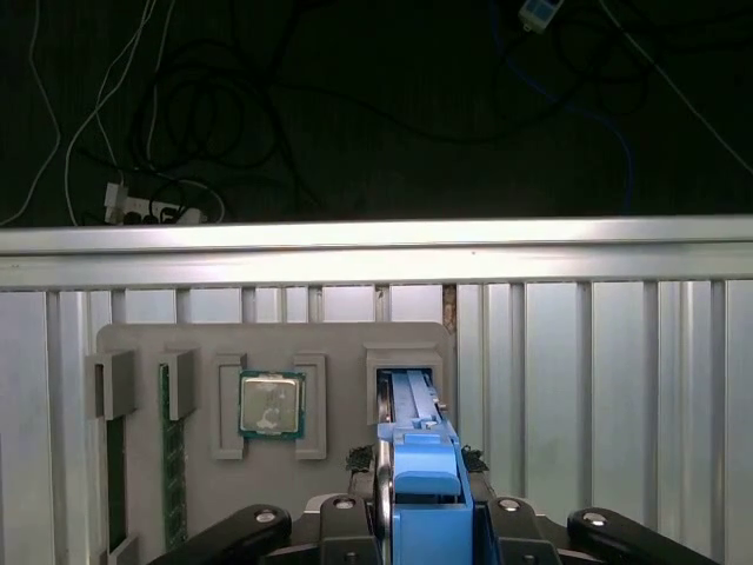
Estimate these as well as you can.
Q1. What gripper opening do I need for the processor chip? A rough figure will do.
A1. 4 cm

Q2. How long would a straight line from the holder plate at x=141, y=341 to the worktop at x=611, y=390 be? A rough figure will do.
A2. 28 cm

